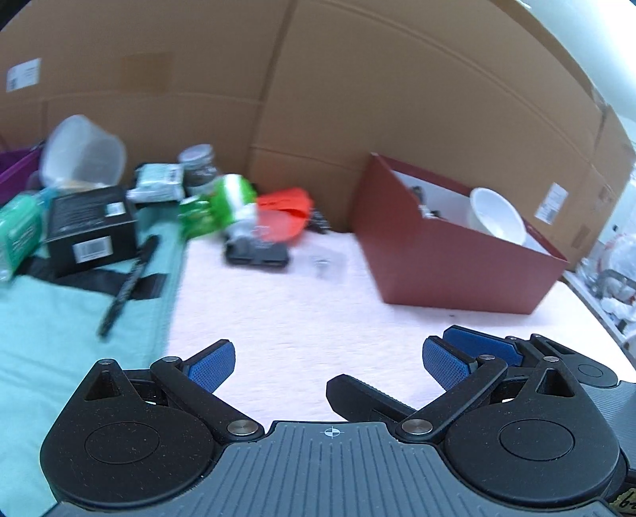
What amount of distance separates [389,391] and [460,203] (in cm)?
35.6

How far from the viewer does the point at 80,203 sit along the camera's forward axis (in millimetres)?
230

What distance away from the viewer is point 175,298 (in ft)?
0.760

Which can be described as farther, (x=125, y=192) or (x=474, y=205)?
(x=474, y=205)

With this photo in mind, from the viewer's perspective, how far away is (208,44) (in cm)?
26.0

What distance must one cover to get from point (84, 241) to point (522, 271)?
0.480 meters

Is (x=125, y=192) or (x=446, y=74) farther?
(x=446, y=74)

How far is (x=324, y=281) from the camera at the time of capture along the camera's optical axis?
311mm

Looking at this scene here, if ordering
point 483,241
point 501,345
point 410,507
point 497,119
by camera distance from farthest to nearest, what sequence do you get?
point 497,119, point 483,241, point 501,345, point 410,507

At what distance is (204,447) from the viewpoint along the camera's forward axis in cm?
5.0

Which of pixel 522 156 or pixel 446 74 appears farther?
pixel 522 156

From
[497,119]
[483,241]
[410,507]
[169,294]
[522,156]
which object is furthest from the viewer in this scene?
[522,156]

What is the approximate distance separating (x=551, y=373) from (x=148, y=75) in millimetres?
451

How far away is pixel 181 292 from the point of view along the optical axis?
0.784 feet

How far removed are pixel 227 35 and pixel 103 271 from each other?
0.301 m

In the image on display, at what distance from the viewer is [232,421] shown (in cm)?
6.1

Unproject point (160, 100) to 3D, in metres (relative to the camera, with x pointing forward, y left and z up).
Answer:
(0.287, 0.213, 0.214)

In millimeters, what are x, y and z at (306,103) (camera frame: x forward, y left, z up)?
(334, 28, 209)

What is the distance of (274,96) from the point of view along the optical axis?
322mm

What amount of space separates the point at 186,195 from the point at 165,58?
187 millimetres

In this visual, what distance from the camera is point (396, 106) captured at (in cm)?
35.2

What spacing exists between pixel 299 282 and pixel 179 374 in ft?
0.719

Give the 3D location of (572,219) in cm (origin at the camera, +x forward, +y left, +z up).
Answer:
(55.1, -62.0, 12.3)
